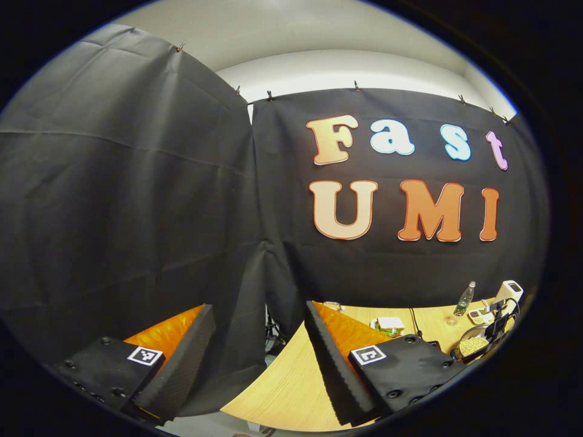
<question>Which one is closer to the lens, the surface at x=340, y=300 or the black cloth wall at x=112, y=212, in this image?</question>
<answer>The black cloth wall at x=112, y=212, it seems.</answer>
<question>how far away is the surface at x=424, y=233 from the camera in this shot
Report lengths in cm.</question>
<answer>67.6 centimetres from the camera.</answer>
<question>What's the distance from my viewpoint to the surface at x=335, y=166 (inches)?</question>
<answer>It's roughly 32.1 inches from the lens.</answer>
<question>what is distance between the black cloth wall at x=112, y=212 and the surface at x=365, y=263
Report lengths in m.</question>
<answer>I get 0.922 metres.</answer>
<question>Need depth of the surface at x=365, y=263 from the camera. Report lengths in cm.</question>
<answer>I'd estimate 77.4 centimetres.</answer>
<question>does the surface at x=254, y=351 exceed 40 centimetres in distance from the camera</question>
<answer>yes</answer>
